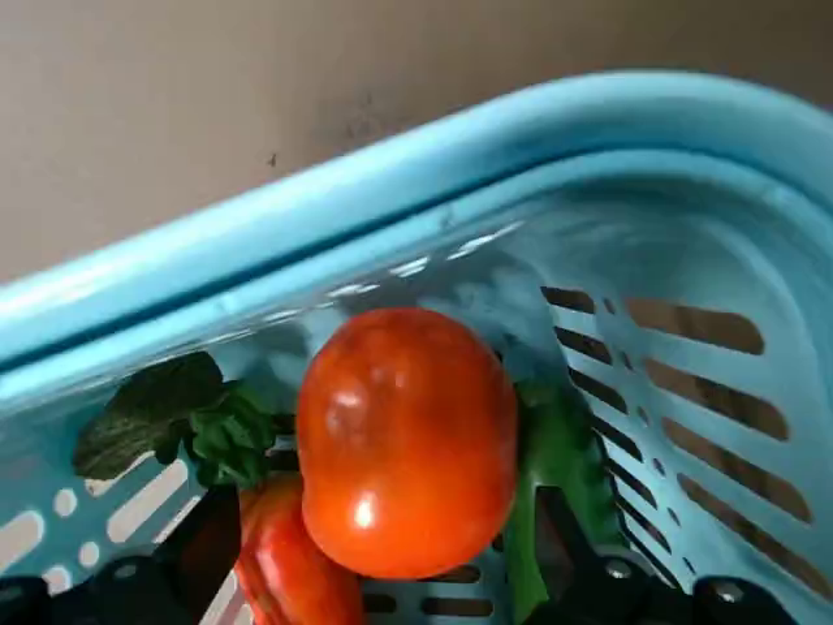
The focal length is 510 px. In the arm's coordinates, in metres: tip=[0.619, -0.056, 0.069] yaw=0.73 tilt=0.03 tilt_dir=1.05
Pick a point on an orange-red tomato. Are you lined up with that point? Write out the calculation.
Orange-red tomato: pixel (405, 435)
Where the gripper would land: (390, 491)
Error right in the image ≈ 0.005 m
Error up in the image ≈ 0.024 m
Image right, in the arm's axes = (cos(yaw), sin(yaw)) = (cos(0.73), sin(0.73)) = (0.745, 0.667)
Image up, in the arm's axes = (-sin(yaw), cos(yaw)) = (-0.667, 0.745)
Move = error right × image right + error up × image up = 0.005 × (0.745, 0.667) + 0.024 × (-0.667, 0.745) = (-0.012, 0.021) m
Goal = tip + move = (0.619, -0.056) + (-0.012, 0.021) = (0.607, -0.035) m
Distance to move = √((-0.012)² + 0.021²) = 0.024 m
Lined up (within 0.02 m)? 0.024 ≥ 0.02, so no
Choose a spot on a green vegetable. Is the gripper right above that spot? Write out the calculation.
Green vegetable: pixel (553, 456)
Where the gripper would land: (390, 491)
Error right in the image ≈ 0.059 m
Error up in the image ≈ 0.000 m
Image right, in the arm's axes = (cos(yaw), sin(yaw)) = (cos(0.73), sin(0.73)) = (0.745, 0.667)
Image up, in the arm's axes = (-sin(yaw), cos(yaw)) = (-0.667, 0.745)
Move = error right × image right + error up × image up = 0.059 × (0.745, 0.667) + 0.000 × (-0.667, 0.745) = (0.044, 0.039) m
Goal = tip + move = (0.619, -0.056) + (0.044, 0.039) = (0.663, -0.017) m
Distance to move = √(0.044² + 0.039²) = 0.059 m
Lined up (within 0.02 m)? 0.059 ≥ 0.02, so no
